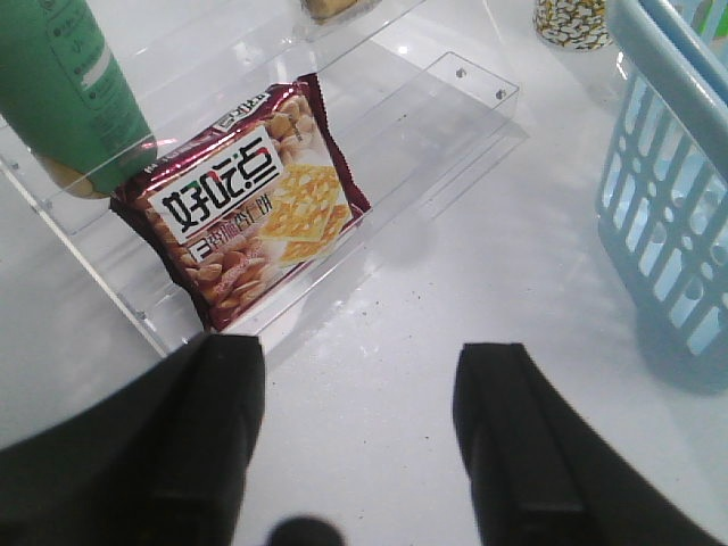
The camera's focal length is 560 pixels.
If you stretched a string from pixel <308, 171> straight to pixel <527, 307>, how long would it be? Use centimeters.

17.8 centimetres.

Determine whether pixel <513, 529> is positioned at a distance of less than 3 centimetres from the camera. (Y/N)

N.

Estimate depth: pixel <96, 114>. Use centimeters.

29.9 centimetres.

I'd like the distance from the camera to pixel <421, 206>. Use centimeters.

44.9 centimetres.

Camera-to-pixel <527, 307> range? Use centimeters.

39.0 centimetres.

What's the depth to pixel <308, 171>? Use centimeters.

36.7 centimetres.

